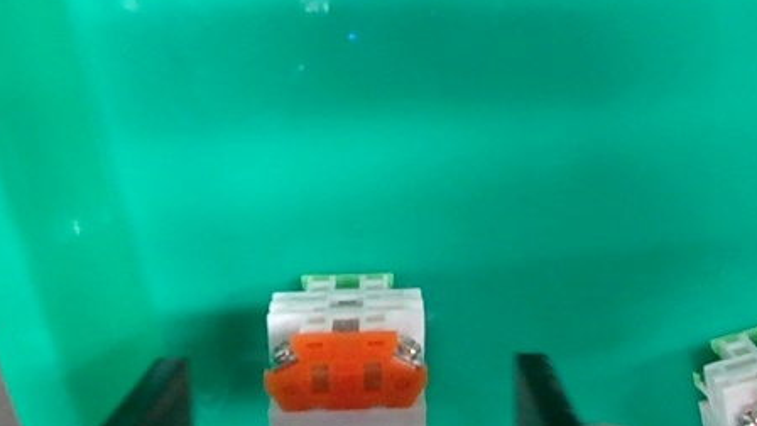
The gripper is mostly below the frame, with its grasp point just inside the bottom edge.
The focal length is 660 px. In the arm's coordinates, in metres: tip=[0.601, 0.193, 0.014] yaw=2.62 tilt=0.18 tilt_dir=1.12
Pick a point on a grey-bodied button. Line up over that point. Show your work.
Grey-bodied button: pixel (347, 399)
Going straight down, the gripper lands at: (354, 407)
Error right in the image ≈ 0.000 m
Error up in the image ≈ 0.010 m
Image right, in the arm's axes = (cos(yaw), sin(yaw)) = (cos(2.62), sin(2.62)) = (-0.867, 0.498)
Image up, in the arm's axes = (-sin(yaw), cos(yaw)) = (-0.498, -0.867)
Move = error right × image right + error up × image up = 0.000 × (-0.867, 0.498) + 0.010 × (-0.498, -0.867) = (-0.005, -0.009) m
Target = tip + move = (0.601, 0.193) + (-0.005, -0.009) = (0.596, 0.184) m
Distance to move = √((-0.005)² + (-0.009)²) = 0.010 m
Already lined up (within 0.02 m)? 0.010 < 0.02, so yes
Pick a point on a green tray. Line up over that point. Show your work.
Green tray: pixel (357, 51)
Going straight down, the gripper lands at: (354, 407)
Error right in the image ≈ 0.004 m
Error up in the image ≈ 0.086 m
Image right, in the arm's axes = (cos(yaw), sin(yaw)) = (cos(2.62), sin(2.62)) = (-0.867, 0.498)
Image up, in the arm's axes = (-sin(yaw), cos(yaw)) = (-0.498, -0.867)
Move = error right × image right + error up × image up = 0.004 × (-0.867, 0.498) + 0.086 × (-0.498, -0.867) = (-0.046, -0.073) m
Target = tip + move = (0.601, 0.193) + (-0.046, -0.073) = (0.555, 0.120) m
Distance to move = √((-0.046)² + (-0.073)²) = 0.086 m
Already lined up (within 0.02 m)? 0.086 ≥ 0.02, so no
